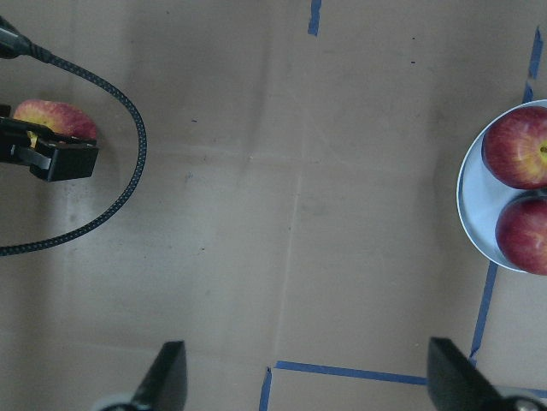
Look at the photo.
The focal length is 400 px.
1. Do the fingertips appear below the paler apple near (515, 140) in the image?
Yes.
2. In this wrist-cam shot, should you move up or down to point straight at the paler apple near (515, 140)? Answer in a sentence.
Go up to aim at the paler apple near (515, 140).
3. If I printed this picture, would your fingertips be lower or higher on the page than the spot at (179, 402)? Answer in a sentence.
In the picture, the fingertips appear higher than the spot at (179, 402).
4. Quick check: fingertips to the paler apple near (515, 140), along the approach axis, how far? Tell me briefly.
209 millimetres along the approach axis.
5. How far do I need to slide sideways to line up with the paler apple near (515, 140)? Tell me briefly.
204 millimetres right, roughly.
